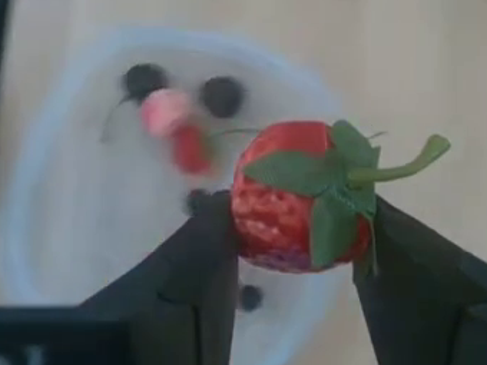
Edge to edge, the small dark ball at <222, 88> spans 2.4 cm.
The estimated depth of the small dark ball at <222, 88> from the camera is 25.2 cm.
